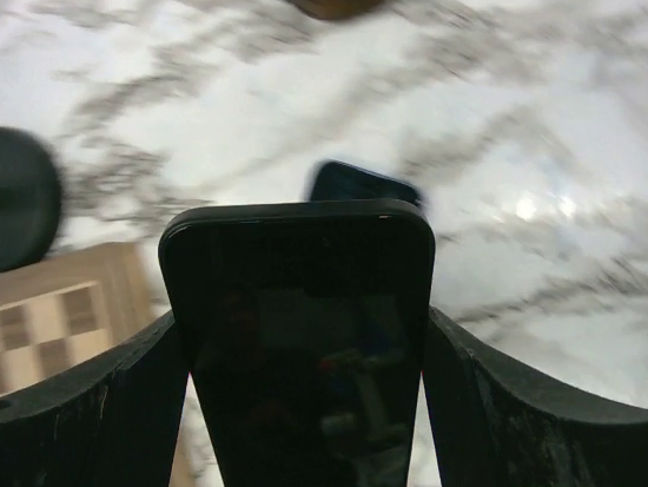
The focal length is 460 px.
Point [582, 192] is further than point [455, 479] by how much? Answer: 0.147 metres
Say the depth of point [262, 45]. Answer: 0.304 metres
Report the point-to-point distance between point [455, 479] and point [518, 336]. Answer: 0.176 metres
